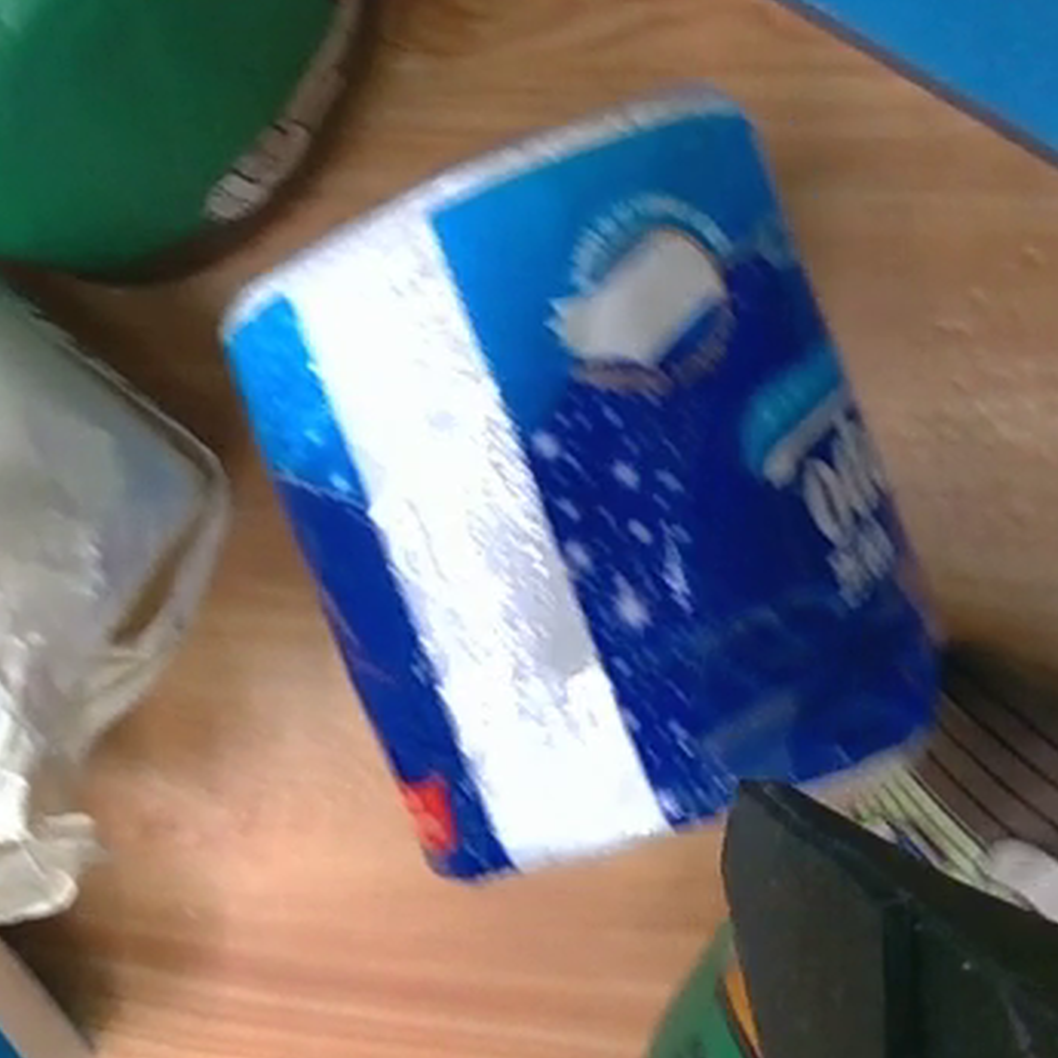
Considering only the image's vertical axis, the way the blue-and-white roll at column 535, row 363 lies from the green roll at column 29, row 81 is down.
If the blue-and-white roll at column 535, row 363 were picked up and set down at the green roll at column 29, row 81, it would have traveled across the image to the left.
